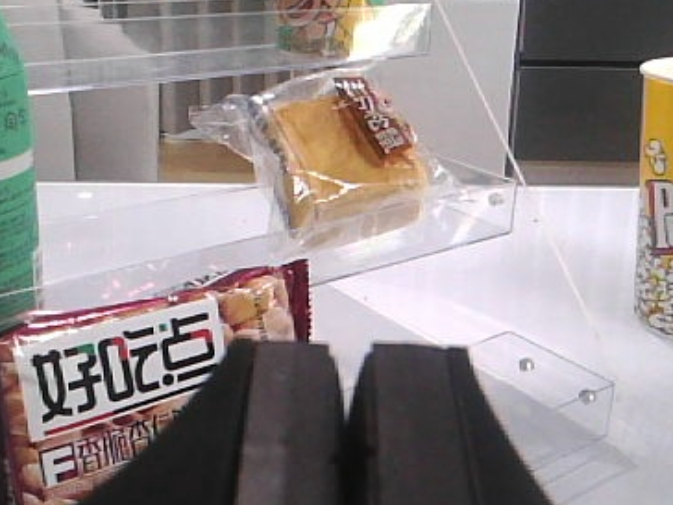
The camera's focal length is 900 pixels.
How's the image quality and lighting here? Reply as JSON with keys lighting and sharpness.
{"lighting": "bright", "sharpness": "slightly soft"}
Is it more than 130 centimeters from the camera to the spot at pixel (73, 202)? Write 1 for yes and 0 for no.
0
How far is the wrapped bread @ (339, 158) from where the picture was taken?
The distance from the camera to the wrapped bread @ (339, 158) comes out to 46.3 centimeters.
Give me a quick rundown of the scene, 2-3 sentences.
A clear tiered display rack on a white surface holds packaged snacks, including a wrapped bread-like item and a packet with large Chinese lettering. A green container is cut off at the left and a yellow popcorn-themed tub is cut off at the right. Dark gripper fingers come in from the bottom, and there are dark panels in the background.
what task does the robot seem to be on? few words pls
Picking or placing packaged snacks
The brown-and-white snack packet @ (121, 389) — depth?
The camera sees the brown-and-white snack packet @ (121, 389) at a depth of 34.4 centimeters.
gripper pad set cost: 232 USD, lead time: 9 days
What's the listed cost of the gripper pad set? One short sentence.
The gripper pad set costs 232 USD.
